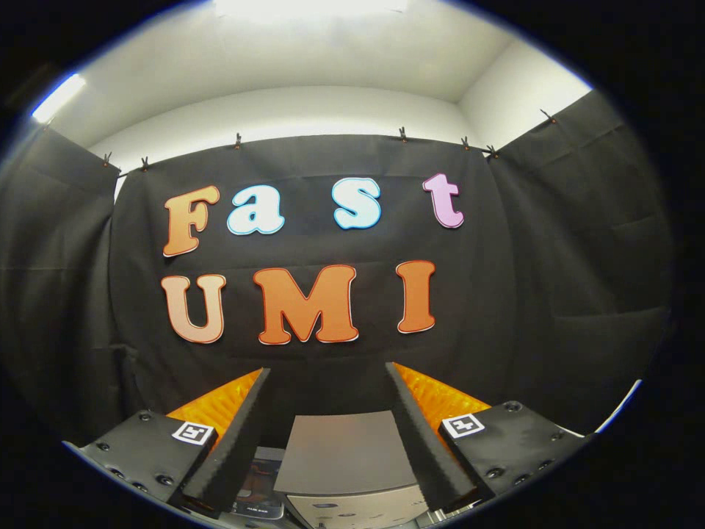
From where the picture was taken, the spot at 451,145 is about 1.097 m away.
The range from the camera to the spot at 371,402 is 0.827 m.
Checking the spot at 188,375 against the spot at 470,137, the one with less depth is the spot at 188,375.
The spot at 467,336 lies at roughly 0.919 m from the camera.
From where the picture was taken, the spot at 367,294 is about 0.889 m away.
